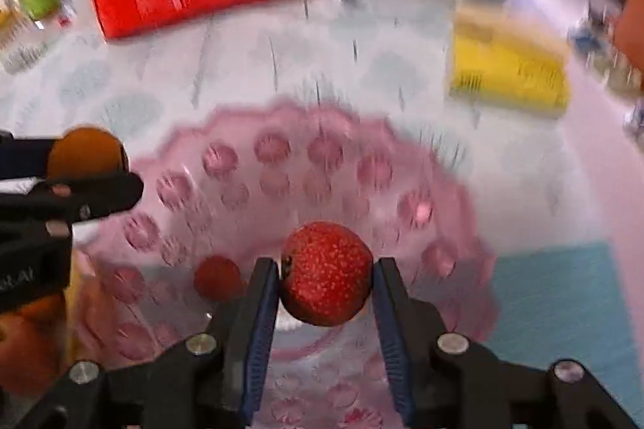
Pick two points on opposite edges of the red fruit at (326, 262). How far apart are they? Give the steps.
Physical span ≈ 3.3 cm
Edges: (321, 326), (330, 222)
Apparent span = √((330 - 321)² + (326 - 222)²) = 104 px
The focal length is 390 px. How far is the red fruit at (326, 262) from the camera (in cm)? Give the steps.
Distance = focal length × physical span / apparent span = 390 × 3.3 / 104 = 12.4 cm
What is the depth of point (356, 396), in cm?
21.9
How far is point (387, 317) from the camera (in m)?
0.095
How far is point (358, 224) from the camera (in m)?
0.304
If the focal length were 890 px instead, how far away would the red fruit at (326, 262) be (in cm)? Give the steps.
Distance = focal length × physical span / apparent span = 890 × 3.3 / 104 = 28.2 cm
